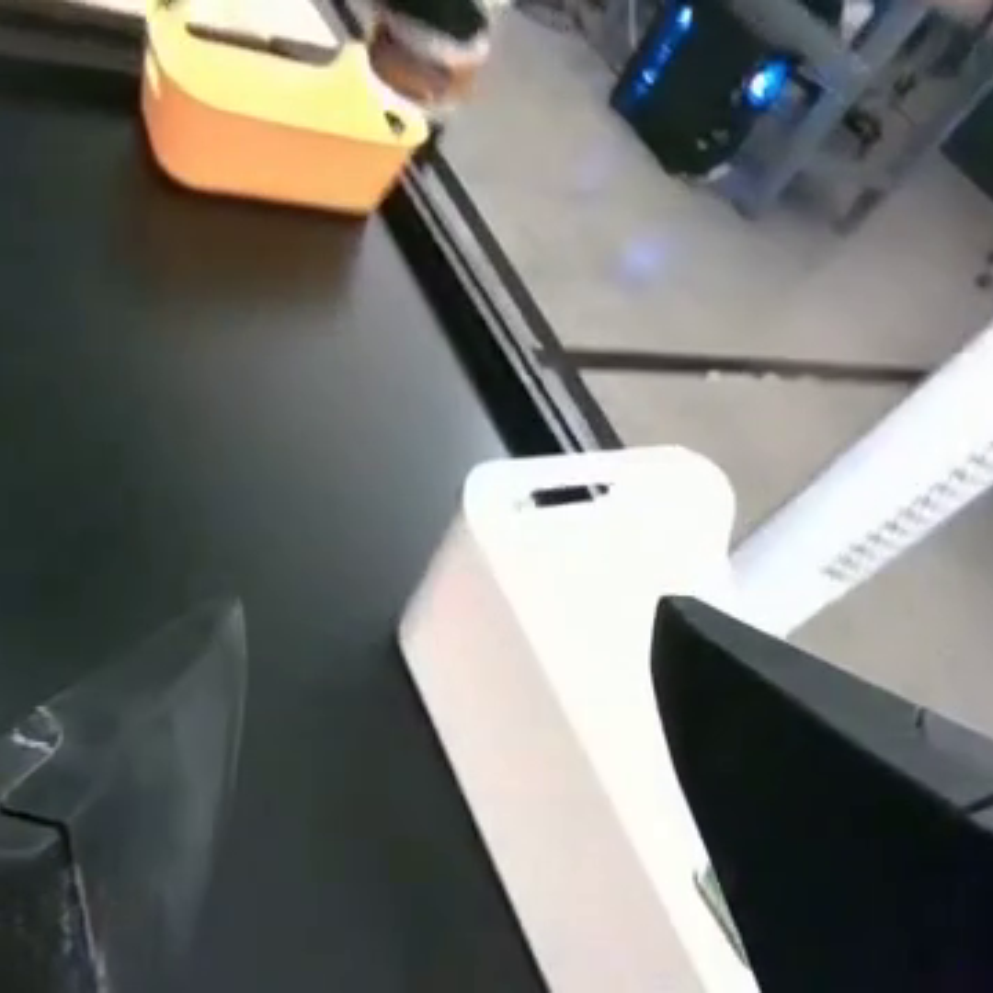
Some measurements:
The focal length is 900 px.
[request] What direction, left or right, puts the gripper in line with the yellow tray @ (266, 111)?
[reply] Left.
[request] I'm the arm. In my wrist camera, how far is the yellow tray @ (266, 111) above or below where I'm pointing?
[reply] 3.0 inches up.
[request] Along the direction of approach, how far does the yellow tray @ (266, 111) lie ahead of the tips?
[reply] Roughly 16.5 inches.
